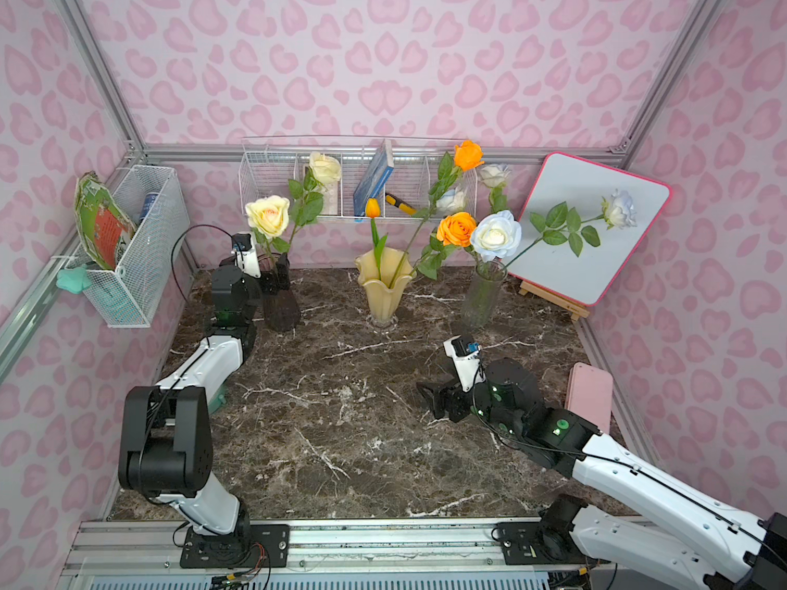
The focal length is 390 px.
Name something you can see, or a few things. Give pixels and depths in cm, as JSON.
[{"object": "yellow utility knife", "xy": [394, 199], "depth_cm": 99.8}]
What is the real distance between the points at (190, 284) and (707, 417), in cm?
136.1
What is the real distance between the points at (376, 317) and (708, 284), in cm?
70.9
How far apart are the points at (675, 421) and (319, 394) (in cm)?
80.2
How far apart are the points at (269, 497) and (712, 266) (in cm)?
100.8
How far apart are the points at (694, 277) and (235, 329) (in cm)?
93.7
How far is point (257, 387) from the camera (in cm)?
97.1
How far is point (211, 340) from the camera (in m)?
0.66
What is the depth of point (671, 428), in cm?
86.0
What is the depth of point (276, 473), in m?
0.84
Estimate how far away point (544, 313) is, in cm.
111.0
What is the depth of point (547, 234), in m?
0.87
